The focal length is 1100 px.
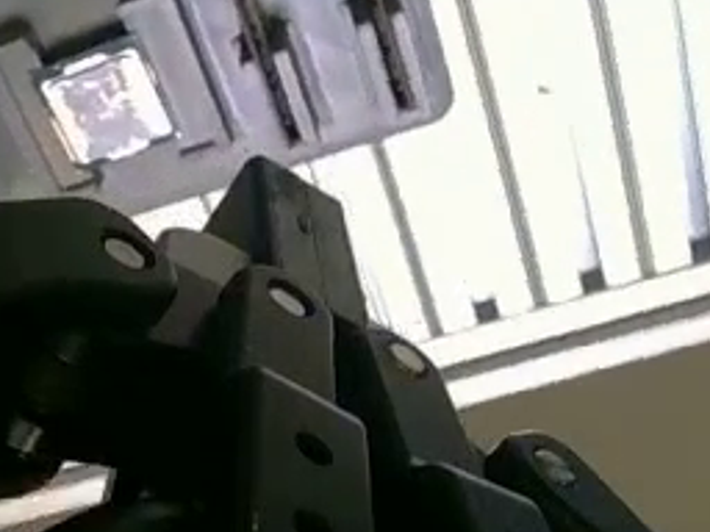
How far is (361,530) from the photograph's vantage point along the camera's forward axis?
8.5 centimetres

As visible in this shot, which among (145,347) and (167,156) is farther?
(167,156)

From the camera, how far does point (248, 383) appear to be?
0.313ft

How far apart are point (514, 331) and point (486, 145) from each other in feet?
0.258

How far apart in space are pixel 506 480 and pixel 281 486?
0.038 metres

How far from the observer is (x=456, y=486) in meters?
0.098

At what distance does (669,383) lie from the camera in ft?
4.413

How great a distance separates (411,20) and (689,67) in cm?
10.3

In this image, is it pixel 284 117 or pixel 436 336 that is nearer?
pixel 284 117

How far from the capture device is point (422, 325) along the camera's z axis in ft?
1.368

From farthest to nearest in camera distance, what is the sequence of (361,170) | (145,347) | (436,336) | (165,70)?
(436,336) → (361,170) → (165,70) → (145,347)

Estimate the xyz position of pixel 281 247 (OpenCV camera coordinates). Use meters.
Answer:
(-0.009, -0.002, 0.137)

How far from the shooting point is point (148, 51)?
1.091 ft

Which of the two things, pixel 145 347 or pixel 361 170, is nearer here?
pixel 145 347

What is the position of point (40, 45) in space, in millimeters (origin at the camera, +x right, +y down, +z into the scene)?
(-99, -69, 336)

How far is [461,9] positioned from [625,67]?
59 millimetres

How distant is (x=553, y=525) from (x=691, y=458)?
53.71 inches

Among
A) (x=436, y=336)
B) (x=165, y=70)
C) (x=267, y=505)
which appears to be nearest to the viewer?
(x=267, y=505)

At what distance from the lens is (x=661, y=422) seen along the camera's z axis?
4.492 feet

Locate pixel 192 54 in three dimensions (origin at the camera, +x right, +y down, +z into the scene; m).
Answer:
(-0.050, -0.065, 0.333)

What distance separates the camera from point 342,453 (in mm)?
93

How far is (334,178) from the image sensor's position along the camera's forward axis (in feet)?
1.248
